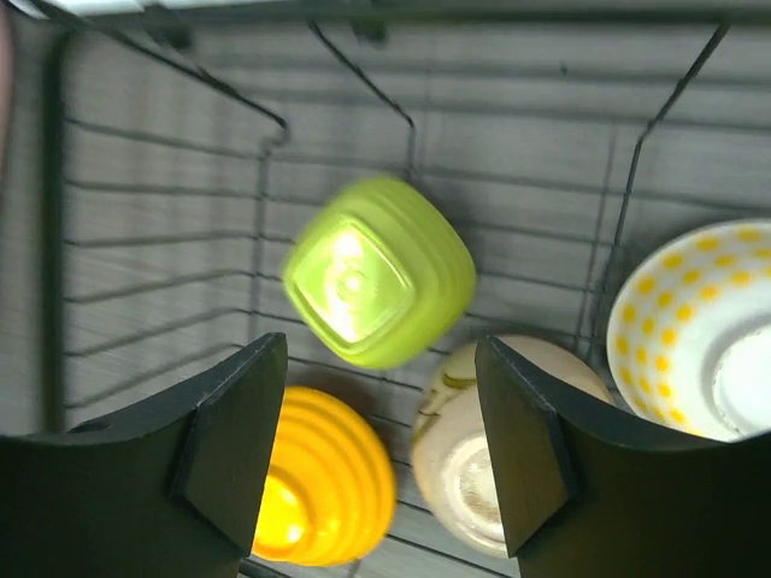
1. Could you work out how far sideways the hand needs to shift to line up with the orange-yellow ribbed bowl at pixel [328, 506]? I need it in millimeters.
left 32
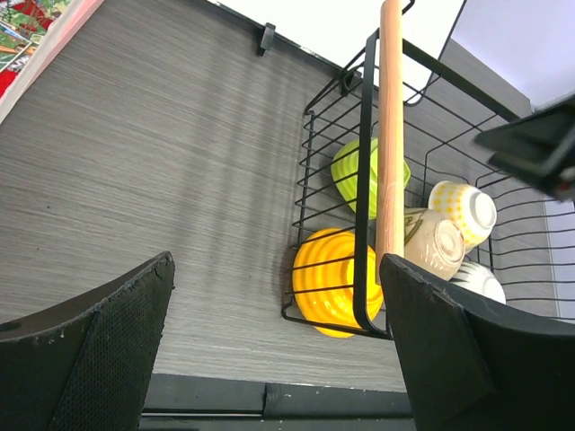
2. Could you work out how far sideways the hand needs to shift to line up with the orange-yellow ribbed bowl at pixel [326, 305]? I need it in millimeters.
right 42
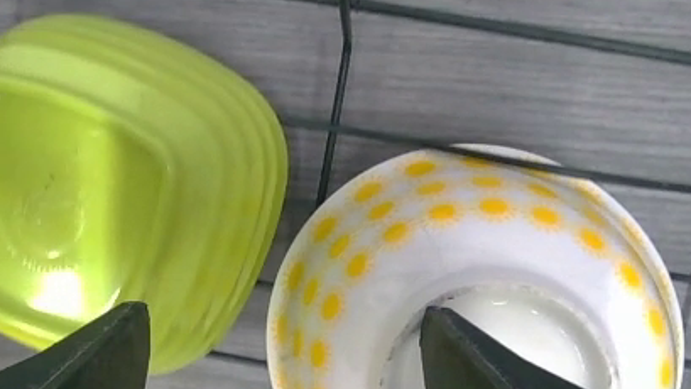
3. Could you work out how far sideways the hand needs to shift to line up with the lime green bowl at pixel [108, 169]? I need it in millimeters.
left 42
